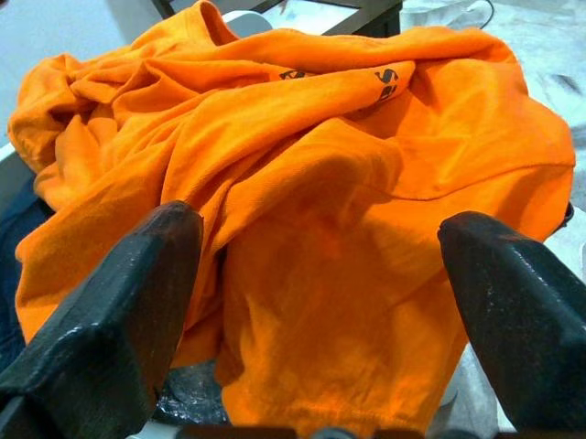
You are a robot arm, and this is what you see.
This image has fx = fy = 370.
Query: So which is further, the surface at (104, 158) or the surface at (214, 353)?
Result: the surface at (104, 158)
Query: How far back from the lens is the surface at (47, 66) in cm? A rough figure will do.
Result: about 30 centimeters
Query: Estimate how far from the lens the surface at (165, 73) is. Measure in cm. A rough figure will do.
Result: about 21 centimeters
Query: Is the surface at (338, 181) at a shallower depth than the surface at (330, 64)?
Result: yes
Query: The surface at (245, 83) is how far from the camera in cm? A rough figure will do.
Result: about 21 centimeters
